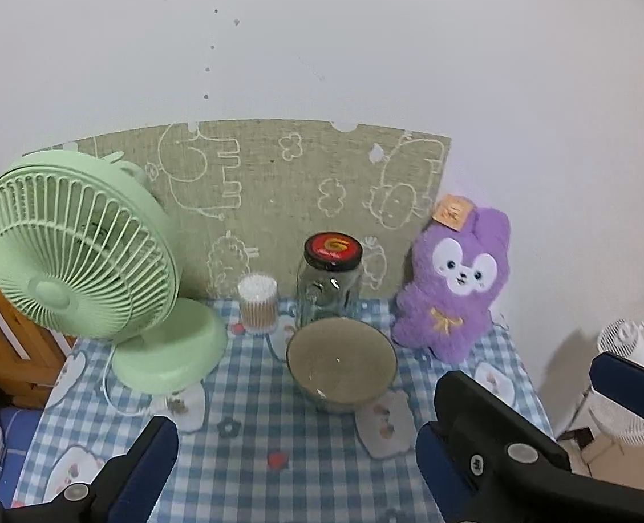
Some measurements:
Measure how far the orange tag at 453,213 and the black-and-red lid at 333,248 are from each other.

0.168 m

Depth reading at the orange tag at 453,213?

0.439 m

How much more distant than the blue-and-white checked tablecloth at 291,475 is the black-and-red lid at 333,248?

0.106 m

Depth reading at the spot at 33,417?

0.576 m

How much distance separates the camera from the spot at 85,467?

0.283 m

